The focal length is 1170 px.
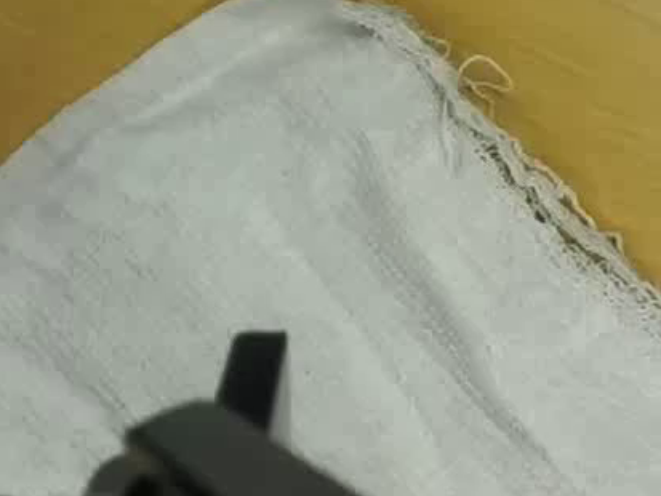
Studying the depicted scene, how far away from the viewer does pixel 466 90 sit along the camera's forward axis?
1.474ft

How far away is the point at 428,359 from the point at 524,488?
6.2 centimetres

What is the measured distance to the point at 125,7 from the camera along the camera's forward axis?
1.529 ft

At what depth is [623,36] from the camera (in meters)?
0.439

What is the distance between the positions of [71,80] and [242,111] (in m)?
0.071

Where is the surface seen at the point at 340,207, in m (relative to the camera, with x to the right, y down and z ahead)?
(0.004, -0.016, 0.455)

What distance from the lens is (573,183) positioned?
445mm

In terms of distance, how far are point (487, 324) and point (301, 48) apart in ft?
0.420

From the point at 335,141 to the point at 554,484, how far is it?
0.156 meters

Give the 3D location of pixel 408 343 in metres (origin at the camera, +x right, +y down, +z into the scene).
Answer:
(0.031, 0.037, 0.455)

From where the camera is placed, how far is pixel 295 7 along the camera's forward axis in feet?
1.477

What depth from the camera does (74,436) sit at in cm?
47.3

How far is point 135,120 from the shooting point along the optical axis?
1.522 ft

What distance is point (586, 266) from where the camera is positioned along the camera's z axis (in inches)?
17.46

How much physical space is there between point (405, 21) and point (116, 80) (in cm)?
11.6

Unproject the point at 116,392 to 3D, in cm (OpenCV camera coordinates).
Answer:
(-8.4, 5.7, 47.1)

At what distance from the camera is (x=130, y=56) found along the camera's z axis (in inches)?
18.40

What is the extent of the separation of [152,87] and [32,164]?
0.189 feet
